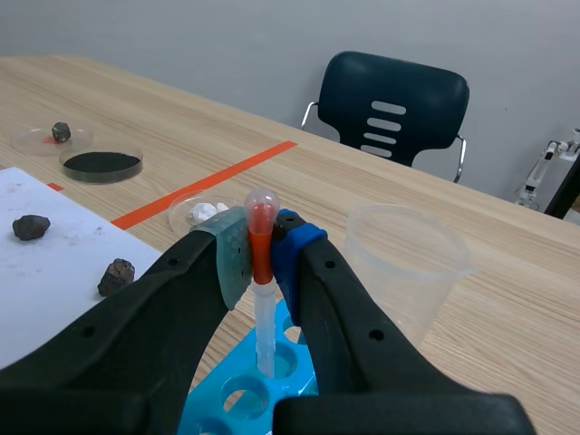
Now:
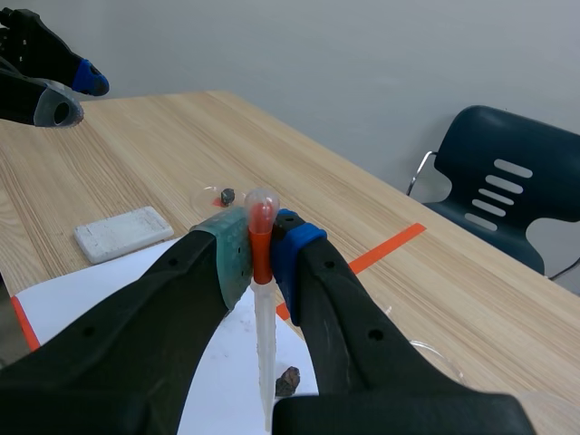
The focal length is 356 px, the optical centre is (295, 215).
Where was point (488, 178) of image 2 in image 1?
[369, 120]
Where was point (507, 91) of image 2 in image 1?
[370, 35]
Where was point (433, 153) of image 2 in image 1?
[315, 104]
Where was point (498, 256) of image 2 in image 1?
[370, 158]
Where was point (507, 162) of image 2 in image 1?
[383, 102]
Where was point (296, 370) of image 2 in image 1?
[126, 262]
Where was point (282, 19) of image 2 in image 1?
out of view
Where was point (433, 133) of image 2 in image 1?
[312, 86]
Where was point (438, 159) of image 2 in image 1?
[320, 109]
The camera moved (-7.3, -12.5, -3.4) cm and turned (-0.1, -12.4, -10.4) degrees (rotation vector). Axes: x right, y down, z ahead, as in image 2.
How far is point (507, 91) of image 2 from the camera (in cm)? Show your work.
Same point in image 1: (370, 35)
Lens distortion: small
Without the rotation = (370, 35) rotated by (0.1, 12.4, 10.4) degrees = (491, 44)
Shift in y = 44 - 91 = -47 px
Pixels from centre = 44 - 215 = -171 px
Depth = (focal length · move down - pixels from centre · move ahead) / shift = (356 · (-12.5) - (-171) · (-3.4)) / (-47) = (-4450 - 581.4) / (-47) = -5031.4 / (-47) = 107.1 cm
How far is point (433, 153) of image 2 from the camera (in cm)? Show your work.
Same point in image 1: (315, 104)
Lens distortion: small
Without the rotation = (315, 104) rotated by (0.1, 12.4, 10.4) degrees = (415, 111)
Shift in y = 111 - 153 = -42 px
Pixels from centre = 111 - 215 = -104 px
Depth = (focal length · move down - pixels from centre · move ahead) / shift = (356 · (-12.5) - (-104) · (-3.4)) / (-42) = (-4450 - 353.6) / (-42) = -4803.6 / (-42) = 114.4 cm
